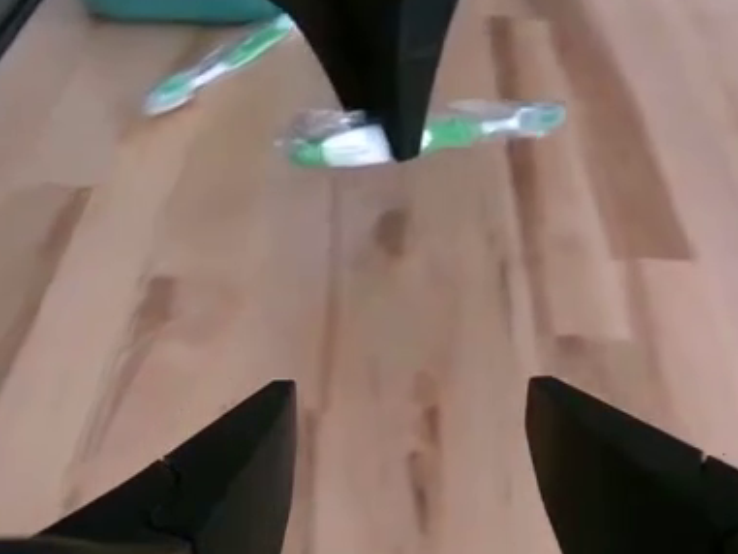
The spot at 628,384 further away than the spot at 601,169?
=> Nope.
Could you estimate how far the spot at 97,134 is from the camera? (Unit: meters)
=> About 0.355 m.
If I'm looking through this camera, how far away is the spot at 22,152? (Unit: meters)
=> About 0.343 m.
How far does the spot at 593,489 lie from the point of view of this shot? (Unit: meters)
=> About 0.081 m.
